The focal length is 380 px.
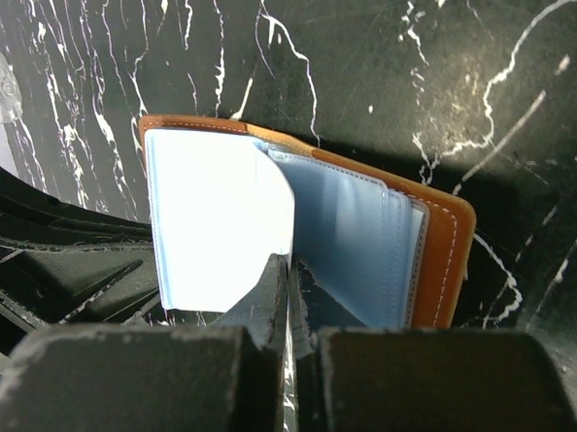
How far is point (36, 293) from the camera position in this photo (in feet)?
0.578

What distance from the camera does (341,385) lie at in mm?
32

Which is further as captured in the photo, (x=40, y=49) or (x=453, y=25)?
(x=40, y=49)

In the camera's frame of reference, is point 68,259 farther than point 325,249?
Yes

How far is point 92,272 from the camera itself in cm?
18.4

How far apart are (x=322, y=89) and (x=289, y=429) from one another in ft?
0.349

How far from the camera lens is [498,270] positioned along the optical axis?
0.106 m

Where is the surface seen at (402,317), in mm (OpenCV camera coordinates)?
(33, 29, 109)

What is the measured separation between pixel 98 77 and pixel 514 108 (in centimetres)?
24.5

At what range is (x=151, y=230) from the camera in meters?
0.198

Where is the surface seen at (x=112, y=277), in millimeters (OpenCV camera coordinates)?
(-87, 30, 188)

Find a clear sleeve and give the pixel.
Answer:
(223, 221)

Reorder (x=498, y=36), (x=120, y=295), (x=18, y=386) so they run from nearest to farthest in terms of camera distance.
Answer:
(x=18, y=386) < (x=498, y=36) < (x=120, y=295)

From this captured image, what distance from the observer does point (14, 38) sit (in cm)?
34.3

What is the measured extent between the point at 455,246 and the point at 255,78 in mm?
98

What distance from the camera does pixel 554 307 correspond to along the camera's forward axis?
99 millimetres

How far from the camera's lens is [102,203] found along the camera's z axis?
12.62 inches

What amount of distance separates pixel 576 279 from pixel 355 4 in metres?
0.096
